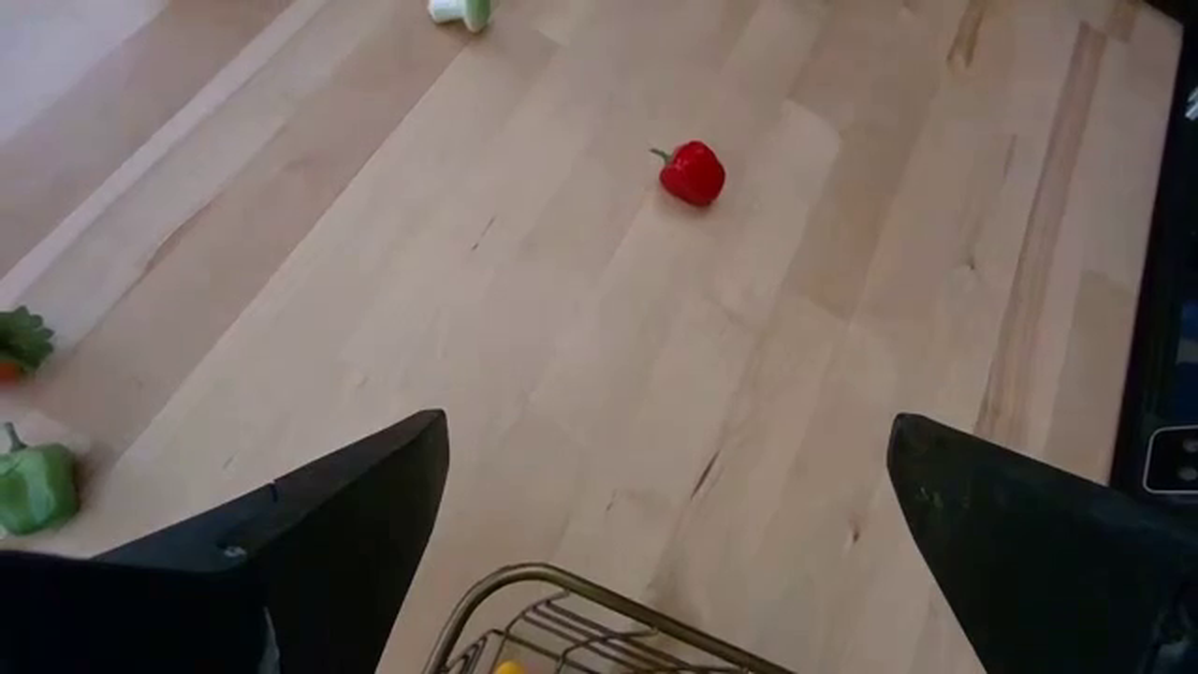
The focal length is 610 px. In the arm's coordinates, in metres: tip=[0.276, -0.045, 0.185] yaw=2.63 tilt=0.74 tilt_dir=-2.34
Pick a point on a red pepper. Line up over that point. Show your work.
Red pepper: pixel (693, 175)
Going straight down, the gripper lands at: (536, 524)
Offset right in the picture: about 0.078 m
Offset up in the picture: about 0.188 m
Picture right, in the arm's axes = (cos(yaw), sin(yaw)) = (cos(2.63), sin(2.63)) = (-0.872, 0.490)
Picture up, in the arm's axes = (-sin(yaw), cos(yaw)) = (-0.490, -0.872)
Move = offset right * picture right + offset up * picture up = 0.078 * (-0.872, 0.490) + 0.188 * (-0.490, -0.872) = (-0.160, -0.126) m
New position = tip + move = (0.276, -0.045) + (-0.160, -0.126) = (0.116, -0.171) m
Distance to move = sqrt((-0.160)^2 + (-0.126)^2) = 0.204 m
Lined up already (within 0.02 m)? 0.204 >= 0.02, so no
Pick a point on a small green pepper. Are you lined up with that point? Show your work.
Small green pepper: pixel (40, 502)
Going straight down, the gripper lands at: (536, 524)
Offset right in the picture: about -0.195 m
Offset up in the picture: about 0.004 m
Picture right, in the arm's axes = (cos(yaw), sin(yaw)) = (cos(2.63), sin(2.63)) = (-0.872, 0.490)
Picture up, in the arm's axes = (-sin(yaw), cos(yaw)) = (-0.490, -0.872)
Move = offset right * picture right + offset up * picture up = -0.195 * (-0.872, 0.490) + 0.004 * (-0.490, -0.872) = (0.168, -0.099) m
New position = tip + move = (0.276, -0.045) + (0.168, -0.099) = (0.444, -0.144) m
Distance to move = sqrt(0.168^2 + (-0.099)^2) = 0.195 m
Lined up (within 0.02 m)? 0.195 >= 0.02, so no
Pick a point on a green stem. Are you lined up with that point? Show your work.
Green stem: pixel (19, 446)
Going straight down, the gripper lands at: (536, 524)
Offset right in the picture: about -0.218 m
Offset up in the picture: about 0.028 m
Picture right, in the arm's axes = (cos(yaw), sin(yaw)) = (cos(2.63), sin(2.63)) = (-0.872, 0.490)
Picture up, in the arm's axes = (-sin(yaw), cos(yaw)) = (-0.490, -0.872)
Move = offset right * picture right + offset up * picture up = -0.218 * (-0.872, 0.490) + 0.028 * (-0.490, -0.872) = (0.176, -0.131) m
New position = tip + move = (0.276, -0.045) + (0.176, -0.131) = (0.452, -0.176) m
Distance to move = sqrt(0.176^2 + (-0.131)^2) = 0.219 m
Lined up (within 0.02 m)? 0.219 >= 0.02, so no
